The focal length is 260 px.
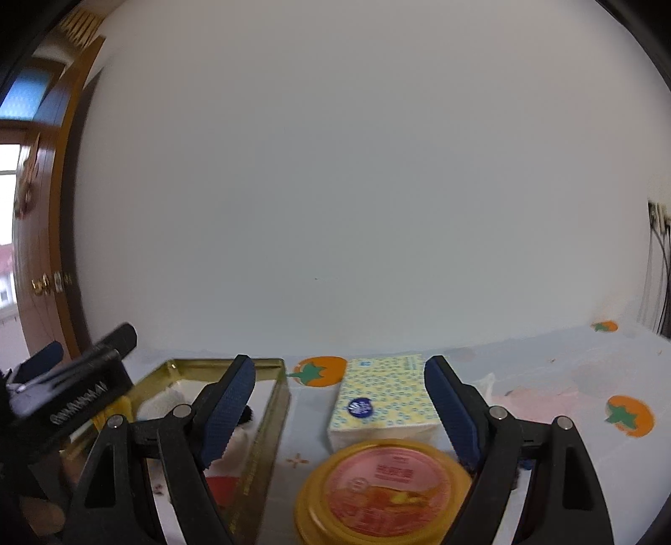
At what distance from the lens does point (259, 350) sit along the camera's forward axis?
44.1cm

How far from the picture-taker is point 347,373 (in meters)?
0.26

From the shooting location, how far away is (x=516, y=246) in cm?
35.0

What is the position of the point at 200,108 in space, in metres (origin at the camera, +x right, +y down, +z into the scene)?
(-0.260, -0.324, 0.379)

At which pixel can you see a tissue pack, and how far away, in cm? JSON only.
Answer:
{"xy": [384, 397], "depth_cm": 20.7}

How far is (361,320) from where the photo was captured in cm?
40.6

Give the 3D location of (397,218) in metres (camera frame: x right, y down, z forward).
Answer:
(0.092, -0.082, 0.372)

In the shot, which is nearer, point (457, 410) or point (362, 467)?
point (457, 410)

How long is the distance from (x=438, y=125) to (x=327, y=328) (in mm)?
376

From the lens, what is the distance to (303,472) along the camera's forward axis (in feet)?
0.58

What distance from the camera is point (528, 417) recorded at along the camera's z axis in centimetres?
17.6

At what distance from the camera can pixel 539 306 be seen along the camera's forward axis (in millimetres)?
358

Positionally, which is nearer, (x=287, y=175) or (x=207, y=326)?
(x=287, y=175)

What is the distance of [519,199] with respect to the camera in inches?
13.25

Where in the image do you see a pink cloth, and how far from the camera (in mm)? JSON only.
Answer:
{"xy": [542, 399], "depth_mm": 185}

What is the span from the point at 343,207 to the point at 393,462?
33.4cm

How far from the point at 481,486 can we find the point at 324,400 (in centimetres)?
28.0

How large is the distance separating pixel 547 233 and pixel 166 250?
0.71 meters

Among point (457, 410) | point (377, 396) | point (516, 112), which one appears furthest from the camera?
point (516, 112)

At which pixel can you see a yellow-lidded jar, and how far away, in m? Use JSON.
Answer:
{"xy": [384, 487], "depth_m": 0.110}

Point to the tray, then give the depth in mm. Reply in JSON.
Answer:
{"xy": [277, 403], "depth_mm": 240}
